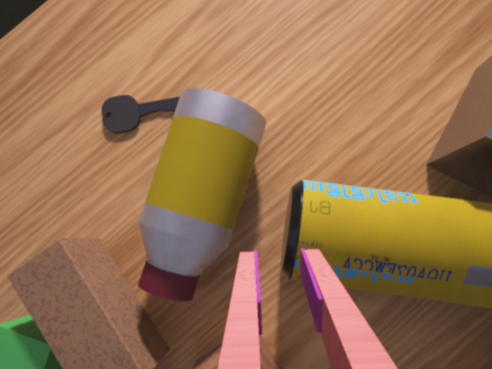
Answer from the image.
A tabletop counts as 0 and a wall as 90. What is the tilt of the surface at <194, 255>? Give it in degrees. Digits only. 45
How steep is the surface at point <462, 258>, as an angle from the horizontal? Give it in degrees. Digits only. 10
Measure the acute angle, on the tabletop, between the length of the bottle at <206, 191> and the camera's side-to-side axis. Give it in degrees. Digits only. 73
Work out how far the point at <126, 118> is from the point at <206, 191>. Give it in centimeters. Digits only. 9.2
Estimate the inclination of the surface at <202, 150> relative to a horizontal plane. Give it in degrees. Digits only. 4
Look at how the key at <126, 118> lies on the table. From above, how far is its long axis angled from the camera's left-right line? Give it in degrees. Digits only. 9
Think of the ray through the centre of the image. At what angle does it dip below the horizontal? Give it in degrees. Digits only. 80
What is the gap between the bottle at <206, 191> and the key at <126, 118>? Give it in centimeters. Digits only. 1.3
